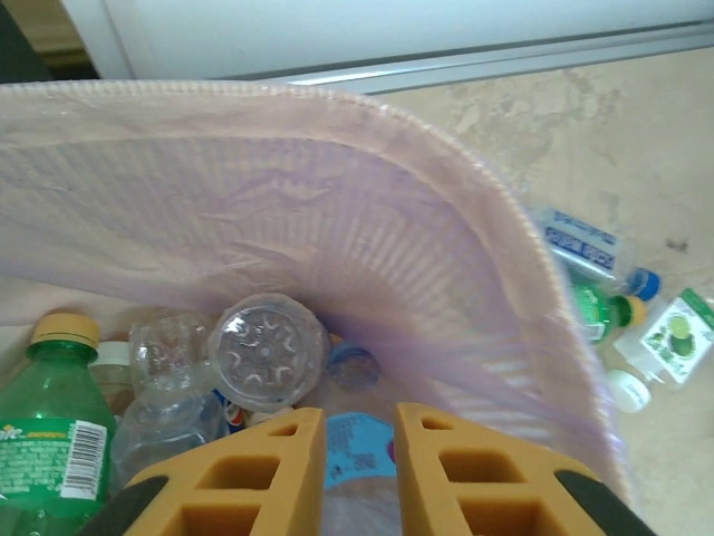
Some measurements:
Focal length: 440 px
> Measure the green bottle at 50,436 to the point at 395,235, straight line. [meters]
0.169 meters
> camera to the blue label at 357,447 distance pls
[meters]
0.174 meters
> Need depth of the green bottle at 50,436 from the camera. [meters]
0.183 meters
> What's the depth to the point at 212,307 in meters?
0.266 meters
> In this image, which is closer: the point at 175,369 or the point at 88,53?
the point at 175,369
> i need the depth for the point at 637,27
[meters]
0.674 meters
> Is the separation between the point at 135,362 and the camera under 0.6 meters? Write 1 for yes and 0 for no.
1
